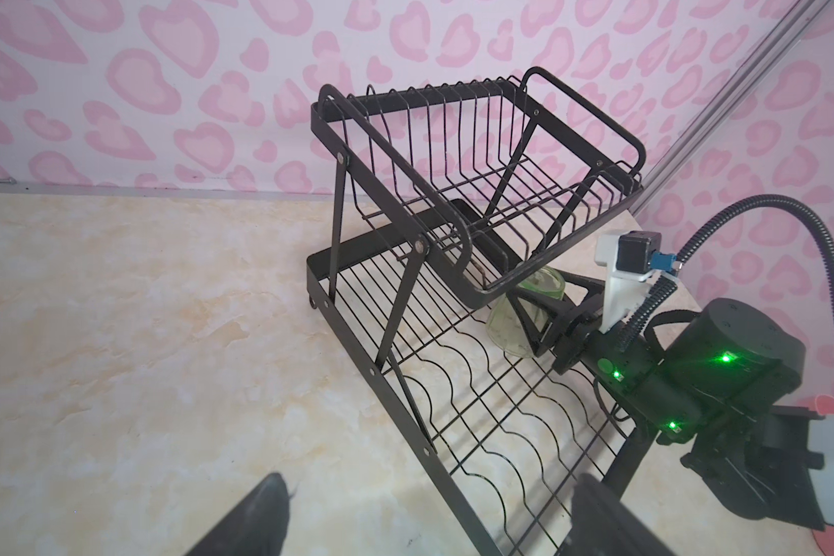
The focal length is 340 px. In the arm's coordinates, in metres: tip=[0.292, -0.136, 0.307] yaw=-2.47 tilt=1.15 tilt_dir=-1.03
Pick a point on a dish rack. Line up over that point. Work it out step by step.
Dish rack: pixel (374, 370)
Where the gripper would land: (341, 555)
Gap right in the picture ≈ 0.009 m
Gap up in the picture ≈ 0.155 m
Picture right, in the arm's axes = (cos(yaw), sin(yaw)) = (cos(-2.47), sin(-2.47)) = (-0.783, -0.622)
Picture up, in the arm's axes = (-sin(yaw), cos(yaw)) = (0.622, -0.783)
Move = gap right × picture right + gap up × picture up = 0.009 × (-0.783, -0.622) + 0.155 × (0.622, -0.783) = (0.089, -0.127) m
New position = tip + move = (0.292, -0.136) + (0.089, -0.127) = (0.381, -0.263) m
Length of the move = √(0.089² + (-0.127)²) = 0.155 m
Lined up before moving (within 0.02 m)? 0.155 ≥ 0.02, so no
